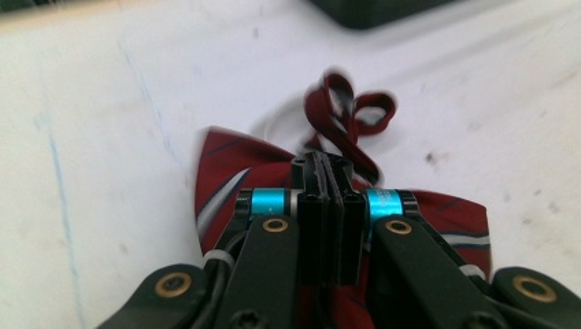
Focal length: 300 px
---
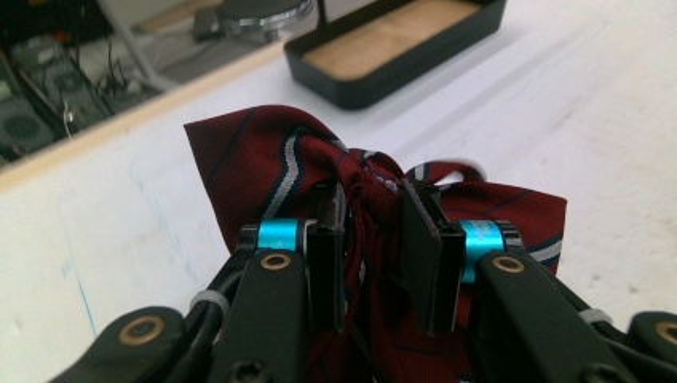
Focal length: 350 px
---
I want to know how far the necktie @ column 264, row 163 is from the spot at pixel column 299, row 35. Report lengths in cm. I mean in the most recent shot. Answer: approx. 23.9 cm
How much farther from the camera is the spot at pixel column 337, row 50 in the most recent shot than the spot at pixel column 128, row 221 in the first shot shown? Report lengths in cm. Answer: 18.5 cm
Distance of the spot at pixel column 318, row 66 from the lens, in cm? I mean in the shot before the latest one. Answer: approx. 20.4 cm
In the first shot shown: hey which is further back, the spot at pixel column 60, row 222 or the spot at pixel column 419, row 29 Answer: the spot at pixel column 419, row 29
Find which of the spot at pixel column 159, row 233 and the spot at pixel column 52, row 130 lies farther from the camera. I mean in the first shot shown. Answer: the spot at pixel column 52, row 130
